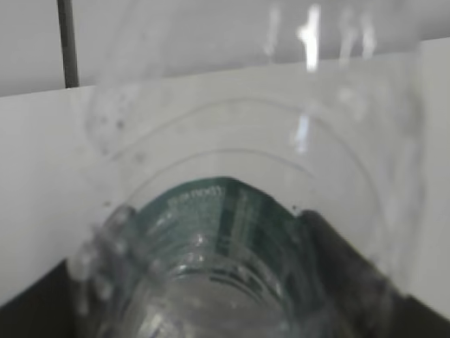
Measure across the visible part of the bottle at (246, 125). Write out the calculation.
True size ≈ 21.3 cm
Edge pixels: (90, 104), (422, 150)
Size in the image = sqrt((422 - 90)^2 + (150 - 104)^2) = 335 px
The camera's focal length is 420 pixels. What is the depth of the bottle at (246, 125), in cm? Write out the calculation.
Distance from the camera = focal length * true size / size in the image = 420 * 21.3 / 335 = 26.7 cm
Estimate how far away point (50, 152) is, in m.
0.231
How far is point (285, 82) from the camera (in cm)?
32.3
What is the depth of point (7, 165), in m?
0.220
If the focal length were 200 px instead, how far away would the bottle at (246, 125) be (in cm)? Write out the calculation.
Distance from the camera = focal length * true size / size in the image = 200 * 21.3 / 335 = 12.7 cm
